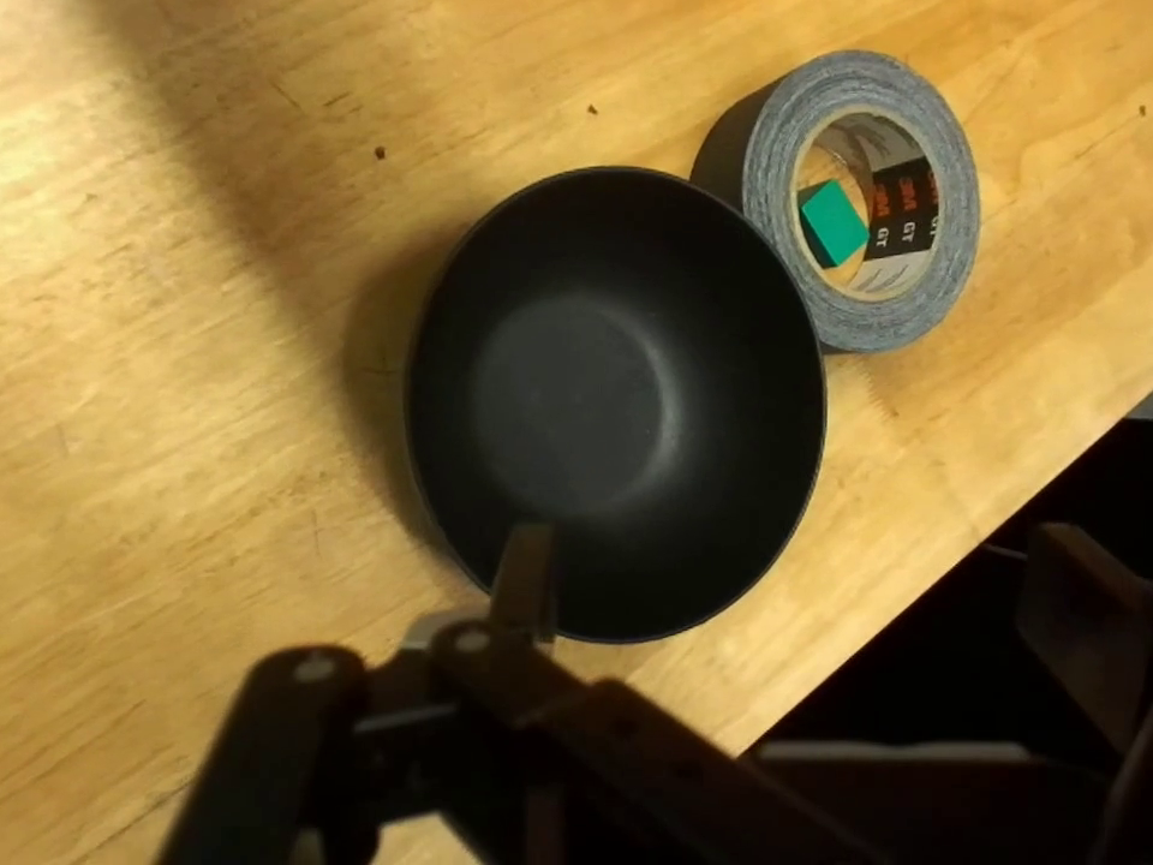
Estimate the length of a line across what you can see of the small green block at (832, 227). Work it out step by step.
True size: about 3.5 cm
Edges: (810, 188), (849, 256)
Size in the image = sqrt((849 - 810)^2 + (256 - 188)^2) = 78 px
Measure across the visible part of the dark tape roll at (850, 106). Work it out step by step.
True size: about 12.8 cm
Edges: (773, 83), (951, 305)
Size in the image = sqrt((951 - 773)^2 + (305 - 83)^2) = 285 px
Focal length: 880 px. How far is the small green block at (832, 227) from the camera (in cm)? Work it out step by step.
Distance from the camera = focal length * true size / size in the image = 880 * 3.5 / 78 = 39.5 cm
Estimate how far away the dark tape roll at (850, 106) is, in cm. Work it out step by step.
Distance from the camera = focal length * true size / size in the image = 880 * 12.8 / 285 = 39.5 cm
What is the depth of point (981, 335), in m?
0.473
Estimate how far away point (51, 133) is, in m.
0.296
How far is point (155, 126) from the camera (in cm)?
30.8
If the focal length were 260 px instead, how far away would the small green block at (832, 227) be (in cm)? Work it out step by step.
Distance from the camera = focal length * true size / size in the image = 260 * 3.5 / 78 = 11.7 cm
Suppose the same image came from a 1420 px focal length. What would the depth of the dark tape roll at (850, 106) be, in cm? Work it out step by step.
Distance from the camera = focal length * true size / size in the image = 1420 * 12.8 / 285 = 63.8 cm
